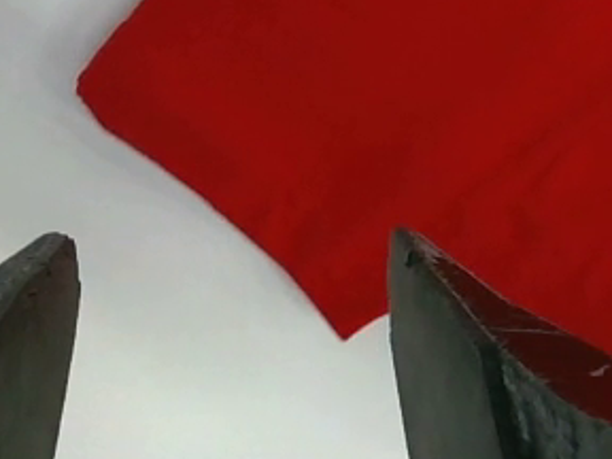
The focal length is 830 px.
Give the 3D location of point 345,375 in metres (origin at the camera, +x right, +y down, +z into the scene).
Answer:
(0.012, 0.047, 0.278)

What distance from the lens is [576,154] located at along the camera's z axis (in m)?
0.234

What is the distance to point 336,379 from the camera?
27.9 cm

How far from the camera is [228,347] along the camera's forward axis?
274mm

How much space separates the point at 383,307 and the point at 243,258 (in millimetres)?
45

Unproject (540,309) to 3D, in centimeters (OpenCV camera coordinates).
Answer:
(6.9, 2.3, 25.9)

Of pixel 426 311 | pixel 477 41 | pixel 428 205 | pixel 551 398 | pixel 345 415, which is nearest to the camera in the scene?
pixel 551 398

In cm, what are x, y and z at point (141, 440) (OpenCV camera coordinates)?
(-5.8, 7.4, 29.6)

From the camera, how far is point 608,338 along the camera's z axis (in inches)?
10.34

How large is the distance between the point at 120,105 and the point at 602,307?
0.153m

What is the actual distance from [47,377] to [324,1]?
0.129 meters

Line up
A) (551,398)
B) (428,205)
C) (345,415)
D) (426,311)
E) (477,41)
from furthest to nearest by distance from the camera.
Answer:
1. (345,415)
2. (428,205)
3. (477,41)
4. (426,311)
5. (551,398)

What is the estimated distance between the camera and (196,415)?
289 mm

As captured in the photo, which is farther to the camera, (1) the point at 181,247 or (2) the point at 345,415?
(2) the point at 345,415

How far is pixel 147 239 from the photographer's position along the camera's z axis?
0.832 feet

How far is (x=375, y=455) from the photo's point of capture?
0.295 meters

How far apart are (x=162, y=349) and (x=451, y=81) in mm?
127

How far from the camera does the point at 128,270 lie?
260mm

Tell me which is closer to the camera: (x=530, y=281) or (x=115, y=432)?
(x=530, y=281)

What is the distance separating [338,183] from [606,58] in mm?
78

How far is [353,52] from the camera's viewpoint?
8.69 inches

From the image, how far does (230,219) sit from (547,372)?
16.6 cm

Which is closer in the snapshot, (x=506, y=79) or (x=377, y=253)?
(x=506, y=79)
